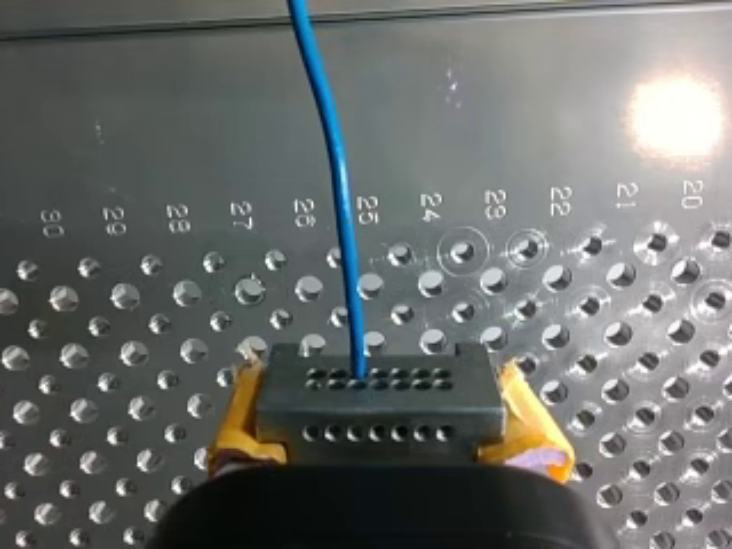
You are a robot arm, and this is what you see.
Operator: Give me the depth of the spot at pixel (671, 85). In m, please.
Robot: Relative to the camera, the spot at pixel (671, 85) sits at a depth of 0.206 m.
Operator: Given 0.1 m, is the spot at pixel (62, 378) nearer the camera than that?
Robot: No
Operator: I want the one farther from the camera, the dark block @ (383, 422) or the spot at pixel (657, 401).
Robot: Checking the dark block @ (383, 422) against the spot at pixel (657, 401), the farther from the camera turns out to be the spot at pixel (657, 401).
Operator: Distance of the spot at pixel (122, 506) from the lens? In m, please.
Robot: In this image, the depth of the spot at pixel (122, 506) is roughly 0.247 m.
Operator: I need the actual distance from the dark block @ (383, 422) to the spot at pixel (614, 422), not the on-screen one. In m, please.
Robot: The dark block @ (383, 422) and the spot at pixel (614, 422) sit about 0.152 m from each other.
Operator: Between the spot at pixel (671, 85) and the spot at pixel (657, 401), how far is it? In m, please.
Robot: The segment joining the spot at pixel (657, 401) and the spot at pixel (671, 85) has a length of 0.102 m.
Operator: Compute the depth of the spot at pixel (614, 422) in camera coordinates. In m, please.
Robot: The spot at pixel (614, 422) has a depth from the camera of 0.235 m.
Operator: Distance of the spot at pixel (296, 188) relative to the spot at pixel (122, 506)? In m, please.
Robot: Straight-line distance, the spot at pixel (122, 506) to the spot at pixel (296, 188): 0.132 m.
